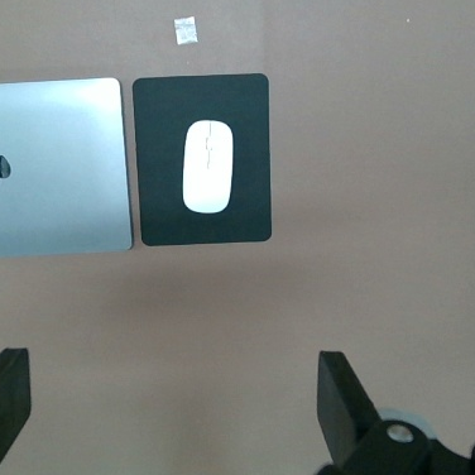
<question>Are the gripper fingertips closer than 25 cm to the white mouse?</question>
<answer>no</answer>
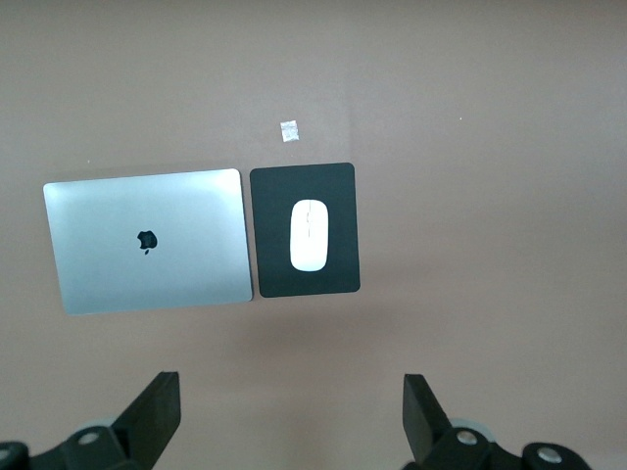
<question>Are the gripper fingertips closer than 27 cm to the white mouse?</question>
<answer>no</answer>
